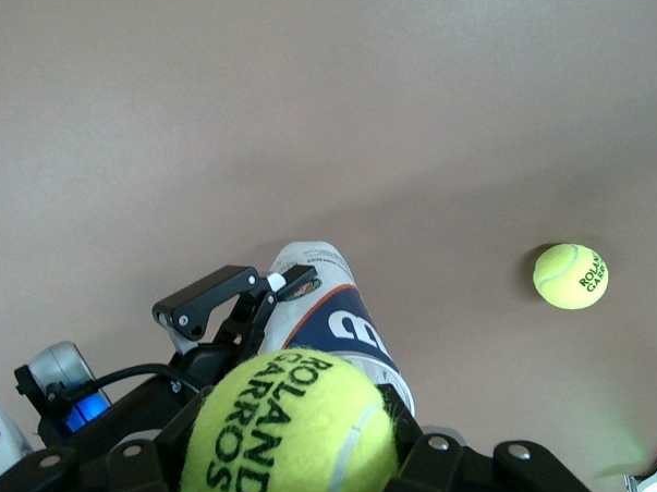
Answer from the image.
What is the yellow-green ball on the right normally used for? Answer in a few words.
Playing tennis
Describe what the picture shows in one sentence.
A black robot gripper is near a tennis ball and a white and navy can on a plain greyish-beige surface, with another tennis ball off to the right.
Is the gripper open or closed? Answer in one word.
Open
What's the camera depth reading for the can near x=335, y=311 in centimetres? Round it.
25 centimeters.
